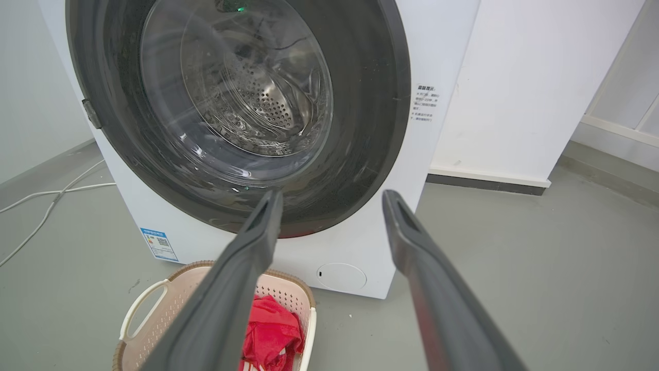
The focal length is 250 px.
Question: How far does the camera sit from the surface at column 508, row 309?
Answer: 622 millimetres

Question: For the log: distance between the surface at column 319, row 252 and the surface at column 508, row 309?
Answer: 501 millimetres

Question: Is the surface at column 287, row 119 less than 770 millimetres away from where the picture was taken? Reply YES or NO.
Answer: YES

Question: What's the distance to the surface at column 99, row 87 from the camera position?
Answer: 391 millimetres

